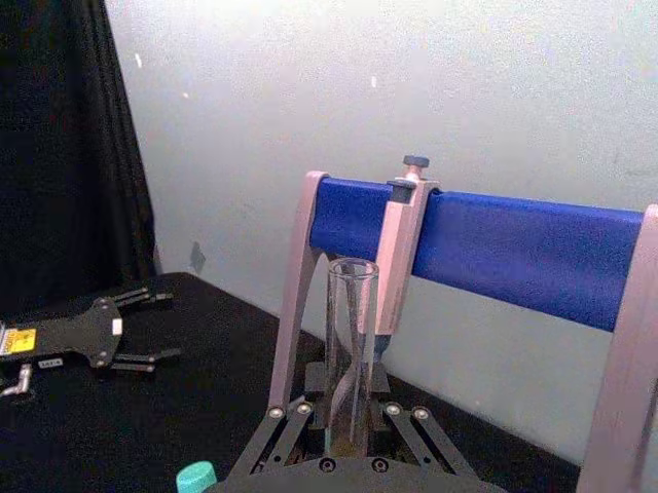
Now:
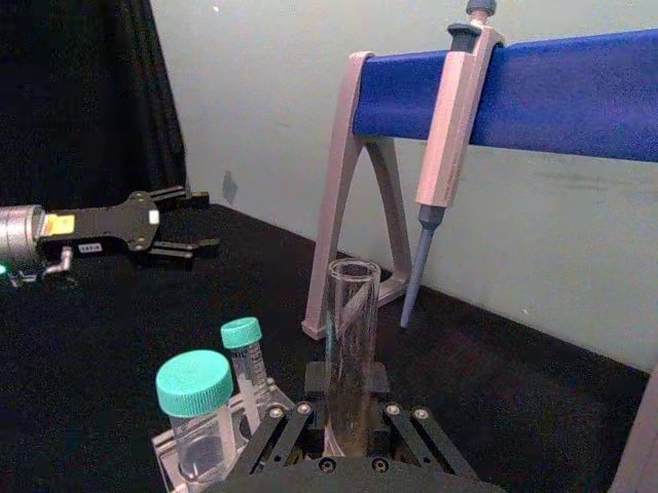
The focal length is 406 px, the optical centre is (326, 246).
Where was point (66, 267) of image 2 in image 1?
[24, 388]
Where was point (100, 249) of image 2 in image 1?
[60, 363]
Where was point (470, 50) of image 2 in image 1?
[407, 202]
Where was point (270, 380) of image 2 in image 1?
out of view
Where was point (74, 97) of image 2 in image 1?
[42, 171]
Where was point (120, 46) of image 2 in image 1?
[91, 122]
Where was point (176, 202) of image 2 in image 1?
[140, 306]
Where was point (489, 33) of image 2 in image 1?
[424, 185]
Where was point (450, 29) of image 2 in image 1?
[390, 183]
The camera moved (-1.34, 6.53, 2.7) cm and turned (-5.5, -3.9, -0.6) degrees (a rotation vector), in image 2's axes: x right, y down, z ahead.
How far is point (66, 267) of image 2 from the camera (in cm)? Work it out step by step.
In image 1: (24, 388)
Lens distortion: small
Corrected for the turn = (24, 388) rotated by (5.5, 3.9, 0.6) degrees = (71, 337)
Disparity in y = 337 - 267 = 70 px
Pixels from centre = 337 - 246 = 91 px
Depth = (focal length * move down - pixels from centre * move ahead) / disparity = (406 * 6.53 - 91 * 2.7) / 70 = (2651.18 - 245.7) / 70 = 2405.48 / 70 = 34.4 cm
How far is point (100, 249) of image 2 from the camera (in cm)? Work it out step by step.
In image 1: (60, 363)
Lens distortion: small
Corrected for the turn = (60, 363) rotated by (5.5, 3.9, 0.6) degrees = (102, 316)
Disparity in y = 316 - 249 = 67 px
Pixels from centre = 316 - 246 = 70 px
Depth = (focal length * move down - pixels from centre * move ahead) / disparity = (406 * 6.53 - 70 * 2.7) / 67 = (2651.18 - 189) / 67 = 2462.18 / 67 = 36.7 cm
